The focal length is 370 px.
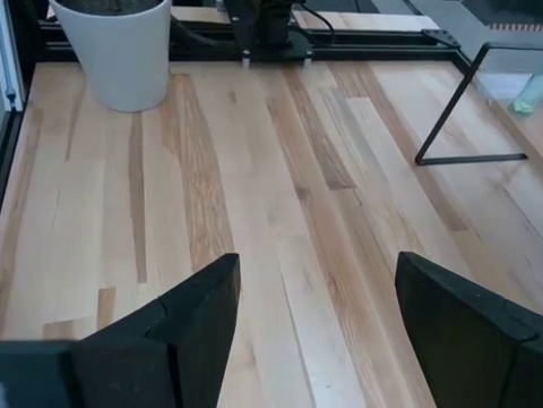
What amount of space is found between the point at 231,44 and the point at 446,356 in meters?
0.607

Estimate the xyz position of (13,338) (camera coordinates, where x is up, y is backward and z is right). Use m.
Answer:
(-0.113, -0.315, -0.219)

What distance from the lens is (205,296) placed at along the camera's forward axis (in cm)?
7.6

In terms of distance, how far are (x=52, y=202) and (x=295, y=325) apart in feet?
0.951

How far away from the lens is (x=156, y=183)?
1.429ft

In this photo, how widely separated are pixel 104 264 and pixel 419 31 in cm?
70.7

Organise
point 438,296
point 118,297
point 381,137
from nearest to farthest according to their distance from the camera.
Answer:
point 438,296, point 118,297, point 381,137

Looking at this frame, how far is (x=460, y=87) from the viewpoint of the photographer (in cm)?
41.6

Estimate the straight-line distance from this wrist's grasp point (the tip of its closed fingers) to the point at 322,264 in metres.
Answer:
0.294

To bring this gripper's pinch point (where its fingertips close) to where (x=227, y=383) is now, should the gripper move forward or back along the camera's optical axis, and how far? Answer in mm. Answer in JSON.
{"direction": "forward", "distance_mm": 205}

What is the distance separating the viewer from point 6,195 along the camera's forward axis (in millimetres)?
401

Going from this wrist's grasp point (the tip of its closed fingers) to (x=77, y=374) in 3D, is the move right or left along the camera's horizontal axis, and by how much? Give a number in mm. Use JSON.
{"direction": "left", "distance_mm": 34}

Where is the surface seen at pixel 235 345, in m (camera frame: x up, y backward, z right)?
(-0.128, -0.333, -0.032)

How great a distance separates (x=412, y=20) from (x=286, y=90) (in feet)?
1.308

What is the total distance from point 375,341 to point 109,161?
0.361 metres

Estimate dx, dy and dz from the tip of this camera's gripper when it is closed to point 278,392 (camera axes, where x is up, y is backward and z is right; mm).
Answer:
(-143, -205, -8)

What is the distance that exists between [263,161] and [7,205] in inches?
11.27

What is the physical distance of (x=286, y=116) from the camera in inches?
21.29

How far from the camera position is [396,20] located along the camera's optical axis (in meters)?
0.762

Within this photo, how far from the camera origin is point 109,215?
40.0 cm

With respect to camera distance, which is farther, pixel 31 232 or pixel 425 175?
pixel 425 175

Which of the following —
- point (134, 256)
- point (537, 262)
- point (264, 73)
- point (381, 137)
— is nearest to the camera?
point (134, 256)

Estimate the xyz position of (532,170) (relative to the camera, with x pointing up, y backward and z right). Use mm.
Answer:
(51, -538, 396)

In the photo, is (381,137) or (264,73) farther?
(264,73)

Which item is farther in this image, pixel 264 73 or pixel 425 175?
pixel 264 73

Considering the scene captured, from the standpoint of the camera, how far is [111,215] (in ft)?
1.315

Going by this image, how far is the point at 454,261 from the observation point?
0.418m
